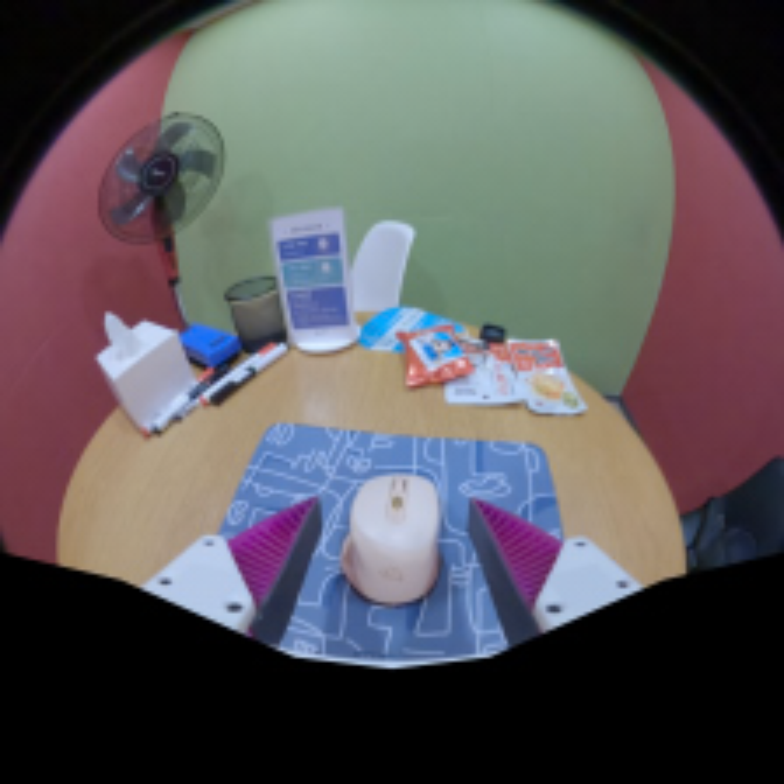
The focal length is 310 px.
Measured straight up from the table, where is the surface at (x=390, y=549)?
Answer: approx. 49mm
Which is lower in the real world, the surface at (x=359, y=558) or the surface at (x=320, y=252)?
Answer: the surface at (x=359, y=558)
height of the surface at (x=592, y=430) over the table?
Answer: approx. 0mm
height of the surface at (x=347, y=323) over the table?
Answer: approx. 37mm
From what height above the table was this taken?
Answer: approx. 243mm
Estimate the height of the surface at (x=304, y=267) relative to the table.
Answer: approx. 123mm
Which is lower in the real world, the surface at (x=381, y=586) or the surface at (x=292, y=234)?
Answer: the surface at (x=381, y=586)
